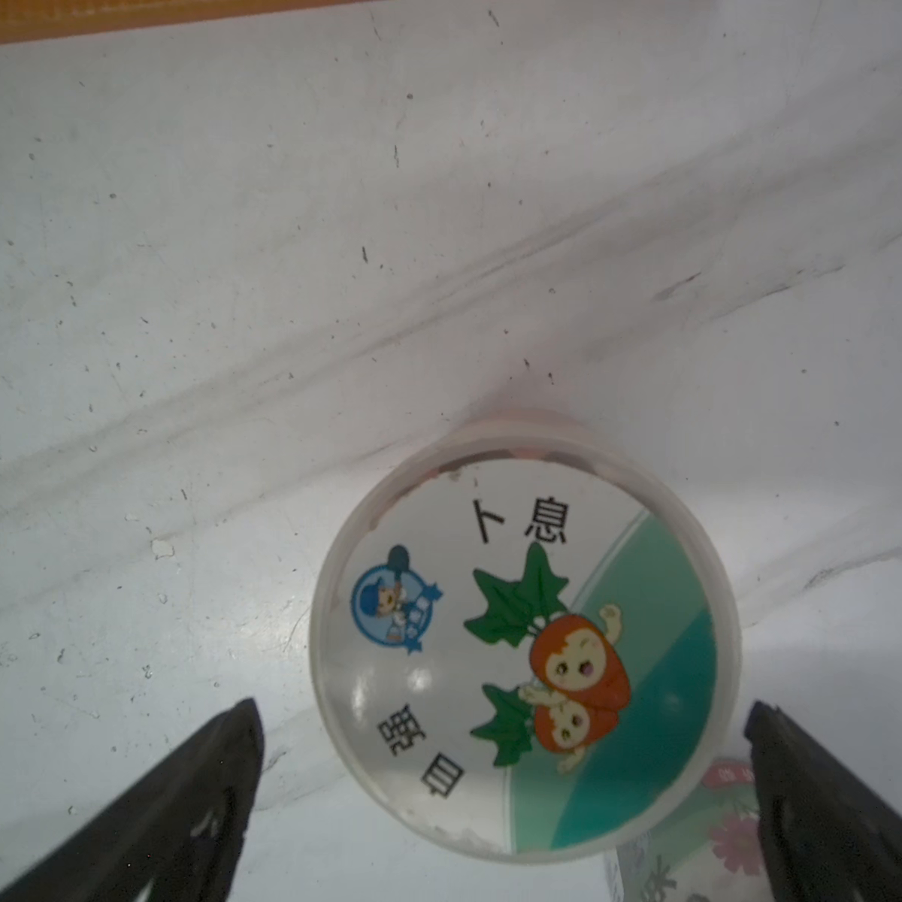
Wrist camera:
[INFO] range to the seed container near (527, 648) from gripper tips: 1.6 centimeters
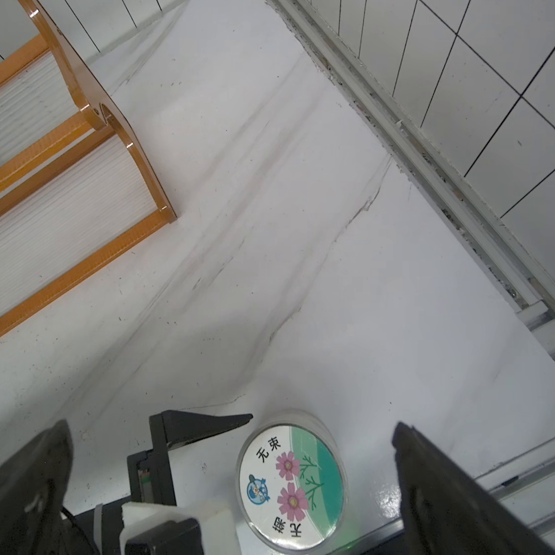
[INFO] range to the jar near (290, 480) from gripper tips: 18.8 centimeters
